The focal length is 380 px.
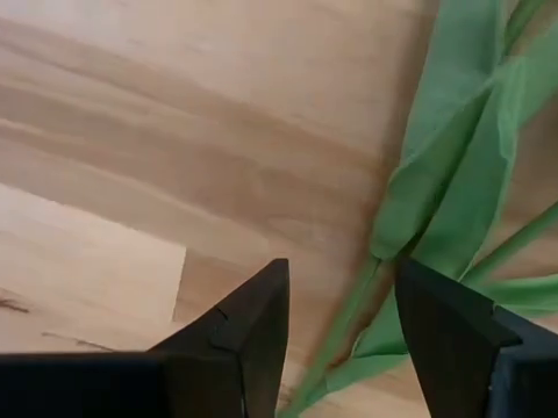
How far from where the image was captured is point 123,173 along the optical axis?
0.421ft

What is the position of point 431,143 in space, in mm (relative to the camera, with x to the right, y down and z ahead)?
(41, -18, 98)

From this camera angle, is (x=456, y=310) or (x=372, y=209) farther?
(x=372, y=209)

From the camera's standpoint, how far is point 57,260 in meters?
0.147

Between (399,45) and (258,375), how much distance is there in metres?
0.087

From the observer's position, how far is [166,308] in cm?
14.5

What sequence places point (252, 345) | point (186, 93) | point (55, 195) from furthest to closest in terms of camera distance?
point (55, 195)
point (186, 93)
point (252, 345)

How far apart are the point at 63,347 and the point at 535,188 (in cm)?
18.6

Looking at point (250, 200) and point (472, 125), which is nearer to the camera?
point (472, 125)

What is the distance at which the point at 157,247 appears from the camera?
13.6 centimetres

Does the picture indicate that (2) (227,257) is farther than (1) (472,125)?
Yes

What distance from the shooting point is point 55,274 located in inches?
5.89

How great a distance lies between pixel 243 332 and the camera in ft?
0.214

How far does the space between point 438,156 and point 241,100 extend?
0.191 feet

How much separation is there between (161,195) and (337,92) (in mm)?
66

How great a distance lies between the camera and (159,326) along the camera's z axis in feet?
0.490

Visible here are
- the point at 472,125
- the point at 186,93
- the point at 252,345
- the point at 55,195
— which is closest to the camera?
the point at 252,345

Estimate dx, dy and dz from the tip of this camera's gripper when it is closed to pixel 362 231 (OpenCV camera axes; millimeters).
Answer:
(6, -12, 11)

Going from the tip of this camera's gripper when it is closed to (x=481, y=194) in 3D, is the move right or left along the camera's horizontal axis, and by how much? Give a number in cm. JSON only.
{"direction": "right", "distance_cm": 3.5}

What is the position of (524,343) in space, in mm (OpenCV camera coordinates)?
(40, 22, 57)

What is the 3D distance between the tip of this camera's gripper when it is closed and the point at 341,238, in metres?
0.017

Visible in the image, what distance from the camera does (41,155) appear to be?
0.433 ft

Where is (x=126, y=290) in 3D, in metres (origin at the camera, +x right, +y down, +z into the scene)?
(-0.057, 0.031, 0.146)

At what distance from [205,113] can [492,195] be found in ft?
0.279

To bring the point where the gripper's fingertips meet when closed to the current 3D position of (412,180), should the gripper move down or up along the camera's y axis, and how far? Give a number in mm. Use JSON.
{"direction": "up", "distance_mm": 27}

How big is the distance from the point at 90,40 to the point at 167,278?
0.080 meters

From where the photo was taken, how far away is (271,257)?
0.129 meters
